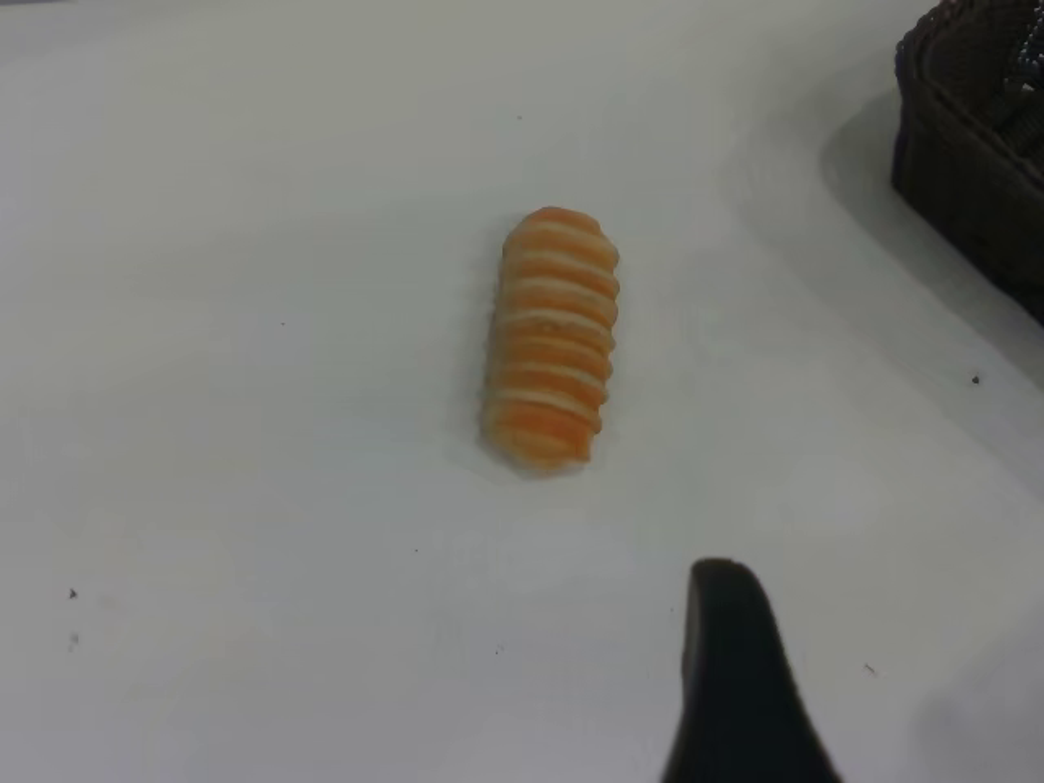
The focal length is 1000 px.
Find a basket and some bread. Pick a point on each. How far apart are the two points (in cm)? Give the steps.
Basket: at (969, 145), depth ≈ 51.4 cm
Bread: at (552, 343), depth ≈ 49.2 cm
Offset across the image ≈ 23.6 cm
Depth offset = 51.4 − 49.2 = 2.2 cm
Straight-line distance = √(offset across the image² + depth offset²) = √(23.6² + 2.2²) = 23.7 cm
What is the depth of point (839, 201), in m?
0.610
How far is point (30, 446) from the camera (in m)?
0.479
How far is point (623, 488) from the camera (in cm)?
50.9
